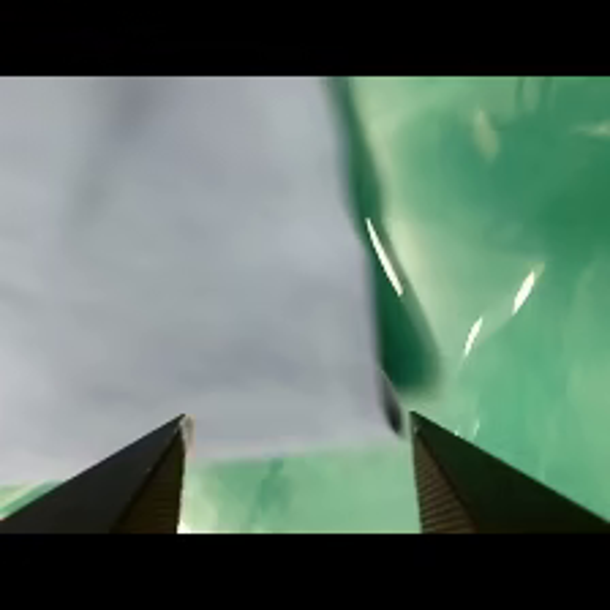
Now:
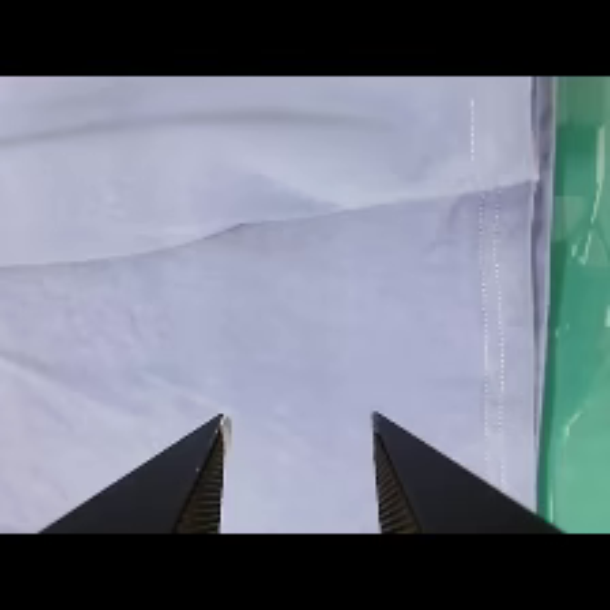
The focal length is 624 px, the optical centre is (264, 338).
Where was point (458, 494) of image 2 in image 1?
on the gripper
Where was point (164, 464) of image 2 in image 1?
on the gripper
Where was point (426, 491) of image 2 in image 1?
on the gripper
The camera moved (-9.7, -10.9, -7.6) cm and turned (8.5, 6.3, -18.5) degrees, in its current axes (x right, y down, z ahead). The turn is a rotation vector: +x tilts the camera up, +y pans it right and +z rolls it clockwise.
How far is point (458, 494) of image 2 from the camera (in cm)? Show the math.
In image 1: it moves with the camera, so can't triangulate
Depth by eye ≈ 12.1 cm
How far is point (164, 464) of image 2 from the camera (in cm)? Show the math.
In image 1: it moves with the camera, so can't triangulate
Depth by eye ≈ 13.2 cm
